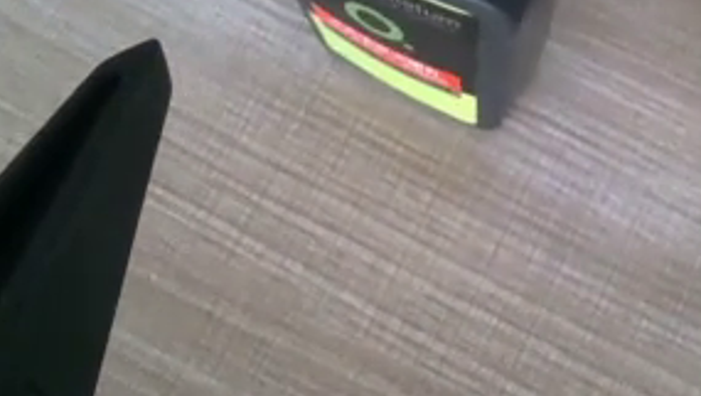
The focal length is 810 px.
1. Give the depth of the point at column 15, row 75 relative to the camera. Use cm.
26.2 centimetres
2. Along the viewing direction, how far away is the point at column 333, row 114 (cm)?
24.9 centimetres
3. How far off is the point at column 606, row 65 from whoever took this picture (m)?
0.239 metres
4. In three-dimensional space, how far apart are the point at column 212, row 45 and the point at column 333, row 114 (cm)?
4.5 centimetres
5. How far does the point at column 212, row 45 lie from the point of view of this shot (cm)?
25.6 centimetres
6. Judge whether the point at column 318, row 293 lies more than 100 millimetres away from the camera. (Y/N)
Y
